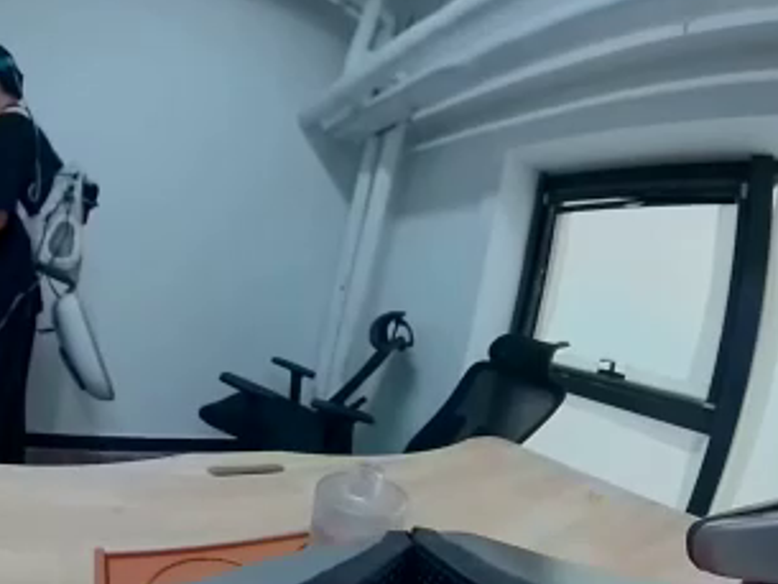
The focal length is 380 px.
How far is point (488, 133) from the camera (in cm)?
158.1
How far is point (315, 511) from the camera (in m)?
0.249
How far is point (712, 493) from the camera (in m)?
0.963
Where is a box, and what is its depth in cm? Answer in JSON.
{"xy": [182, 572], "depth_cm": 22.0}
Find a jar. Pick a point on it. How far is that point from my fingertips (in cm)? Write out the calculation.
Where the fingertips would meet: pixel (421, 520), depth ≈ 11.0 cm
Jar: pixel (360, 506), depth ≈ 23.8 cm
Ahead = object depth − fingertip depth = 23.8 − 11.0 = 12.8 cm
Right of the fingertips ≈ -3.0 cm
Down from the fingertips ≈ 5.2 cm
Straight-line distance = √(ahead² + right² + down²) = √(12.8² + (-3.0)² + 5.2²) = 14.1 cm
